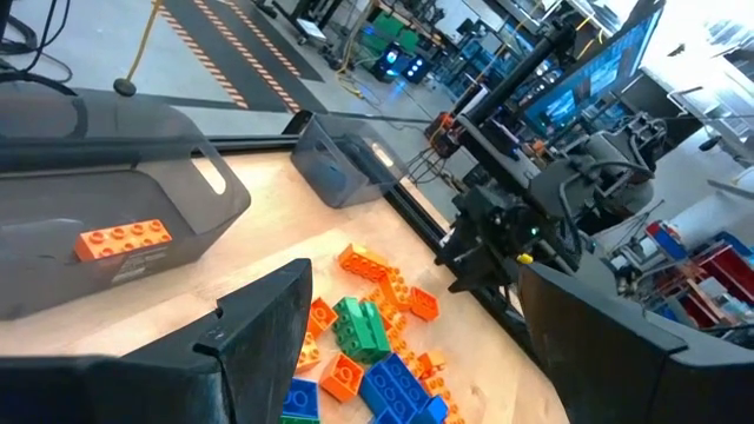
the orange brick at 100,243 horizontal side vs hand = Left
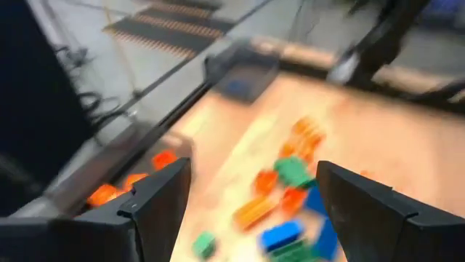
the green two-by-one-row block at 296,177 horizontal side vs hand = Right
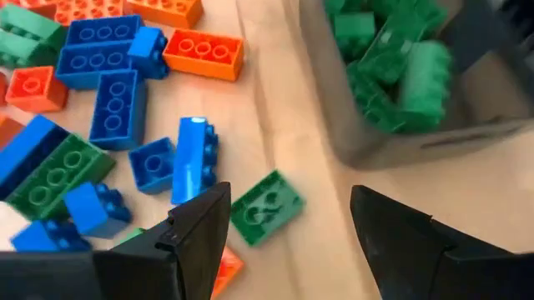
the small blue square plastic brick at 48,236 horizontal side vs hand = Left
